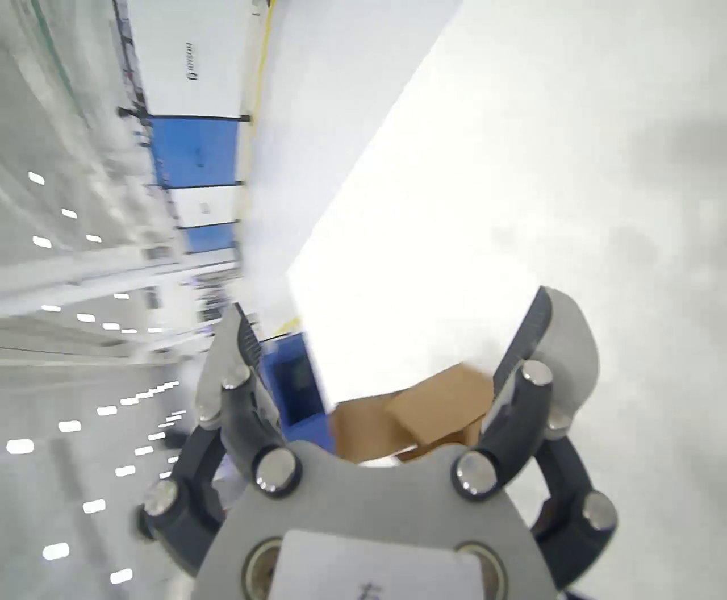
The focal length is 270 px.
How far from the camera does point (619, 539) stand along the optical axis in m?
0.214

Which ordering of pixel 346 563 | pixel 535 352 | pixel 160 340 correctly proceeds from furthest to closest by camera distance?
1. pixel 160 340
2. pixel 535 352
3. pixel 346 563

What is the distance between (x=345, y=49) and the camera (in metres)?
1.525

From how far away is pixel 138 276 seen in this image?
456.3 cm

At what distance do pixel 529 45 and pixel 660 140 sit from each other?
121 millimetres

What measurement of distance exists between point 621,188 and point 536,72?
110mm

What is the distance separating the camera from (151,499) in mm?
60

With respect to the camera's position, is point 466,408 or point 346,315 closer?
point 466,408

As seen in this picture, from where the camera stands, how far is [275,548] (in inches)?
1.87

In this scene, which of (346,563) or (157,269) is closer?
(346,563)

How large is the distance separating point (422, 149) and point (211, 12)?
327.1 cm

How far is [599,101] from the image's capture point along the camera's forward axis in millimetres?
173

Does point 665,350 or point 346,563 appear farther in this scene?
point 665,350

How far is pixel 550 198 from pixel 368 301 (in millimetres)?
322

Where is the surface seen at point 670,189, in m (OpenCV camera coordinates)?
(0.181, -0.059, 0.154)

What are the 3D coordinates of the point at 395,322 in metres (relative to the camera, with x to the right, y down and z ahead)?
(0.040, 0.055, 0.430)

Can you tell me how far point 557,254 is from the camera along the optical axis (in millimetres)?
217

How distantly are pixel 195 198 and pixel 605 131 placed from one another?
199.99 inches

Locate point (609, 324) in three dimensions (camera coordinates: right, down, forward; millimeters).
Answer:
(177, 28, 197)

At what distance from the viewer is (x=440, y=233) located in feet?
1.031

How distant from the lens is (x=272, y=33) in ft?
7.592

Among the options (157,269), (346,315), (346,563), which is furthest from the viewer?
(157,269)

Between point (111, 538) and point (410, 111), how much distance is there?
22.077 ft
